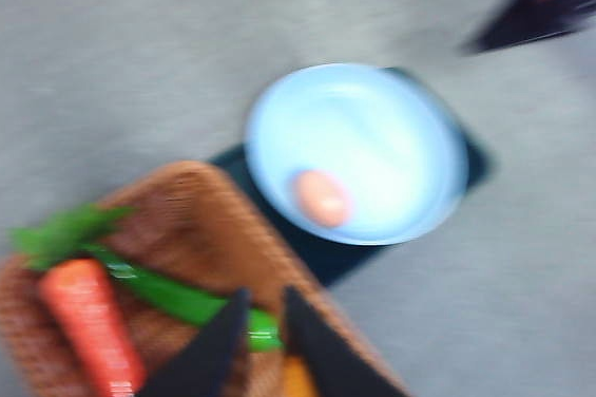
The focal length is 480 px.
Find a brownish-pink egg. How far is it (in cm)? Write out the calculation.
Location: (325, 202)
Opposite edges: (298, 174), (345, 221)
Size in pixels = sqrt((345 - 298)^2 + (221 - 174)^2) = 66 px
Physical size: about 6.3 cm
Depth = focal length * physical size / size in pixels = 480 * 6.3 / 66 = 45.8 cm
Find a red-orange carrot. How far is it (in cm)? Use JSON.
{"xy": [76, 291], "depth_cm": 35.0}
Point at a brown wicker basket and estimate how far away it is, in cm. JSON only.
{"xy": [193, 228], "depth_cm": 43.9}
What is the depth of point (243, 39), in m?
0.572
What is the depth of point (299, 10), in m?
0.605
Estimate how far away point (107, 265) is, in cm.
37.6
